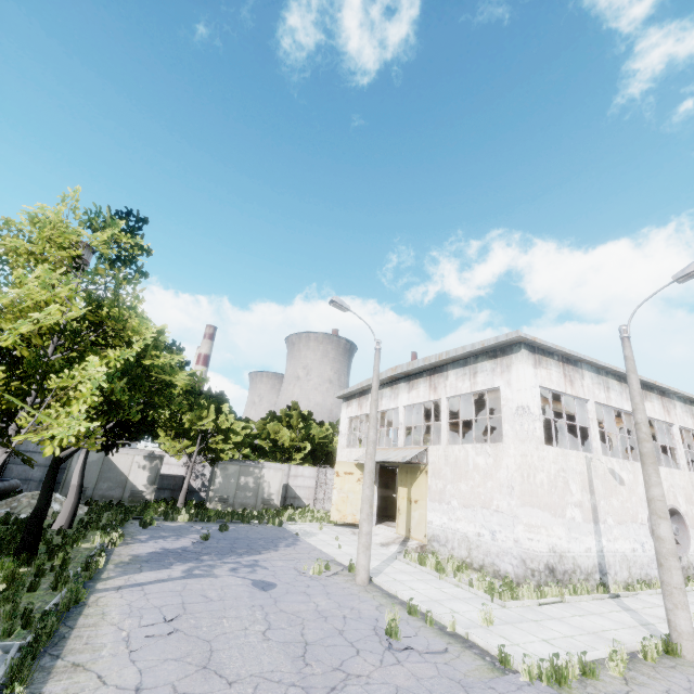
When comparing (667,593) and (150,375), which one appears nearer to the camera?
(667,593)

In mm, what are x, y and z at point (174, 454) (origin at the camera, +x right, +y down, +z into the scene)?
(-11947, 7453, 23969)

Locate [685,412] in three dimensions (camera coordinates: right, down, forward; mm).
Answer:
(20889, 4044, 21391)

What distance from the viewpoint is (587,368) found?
17781 mm

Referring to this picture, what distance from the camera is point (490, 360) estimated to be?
56.6ft

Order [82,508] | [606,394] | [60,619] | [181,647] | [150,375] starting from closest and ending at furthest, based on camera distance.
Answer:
1. [181,647]
2. [60,619]
3. [150,375]
4. [606,394]
5. [82,508]

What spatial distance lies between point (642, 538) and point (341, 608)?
15474mm

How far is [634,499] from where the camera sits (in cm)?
1664

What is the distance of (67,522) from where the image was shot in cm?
1537

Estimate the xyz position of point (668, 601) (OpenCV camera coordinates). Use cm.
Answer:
(834, 660, 900)

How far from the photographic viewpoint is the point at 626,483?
54.7ft

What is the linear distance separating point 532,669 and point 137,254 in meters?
13.7

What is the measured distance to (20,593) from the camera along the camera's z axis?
7.82 metres

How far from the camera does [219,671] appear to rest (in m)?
6.11

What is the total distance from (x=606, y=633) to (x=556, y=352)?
10917mm

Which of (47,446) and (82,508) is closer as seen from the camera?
(47,446)

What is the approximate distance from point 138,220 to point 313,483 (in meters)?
28.4

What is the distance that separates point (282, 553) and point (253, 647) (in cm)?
841

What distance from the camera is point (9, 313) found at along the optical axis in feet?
25.7

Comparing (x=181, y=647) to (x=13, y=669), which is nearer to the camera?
(x=13, y=669)

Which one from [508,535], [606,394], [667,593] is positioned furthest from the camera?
[606,394]

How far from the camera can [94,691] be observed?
5.30 metres

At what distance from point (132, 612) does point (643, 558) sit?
66.5ft
